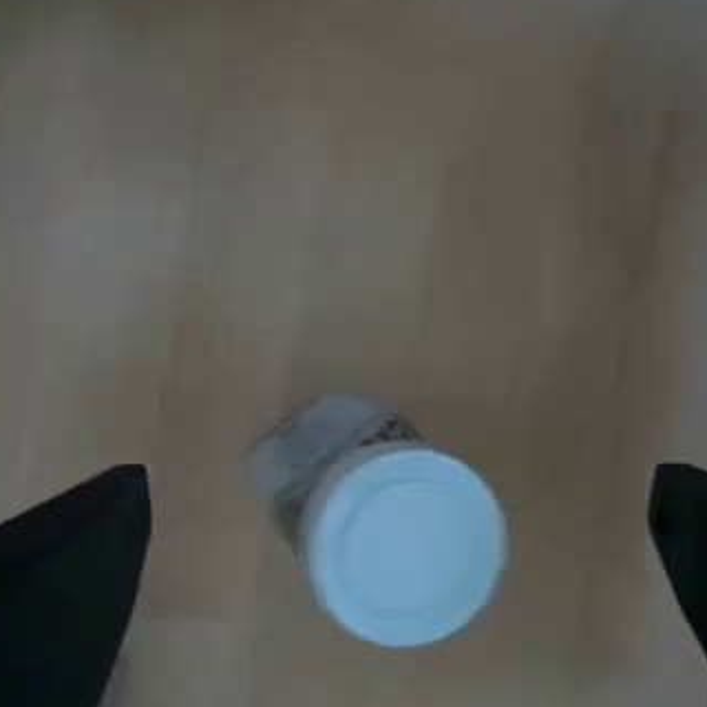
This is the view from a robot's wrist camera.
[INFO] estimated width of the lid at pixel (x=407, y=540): 2 in
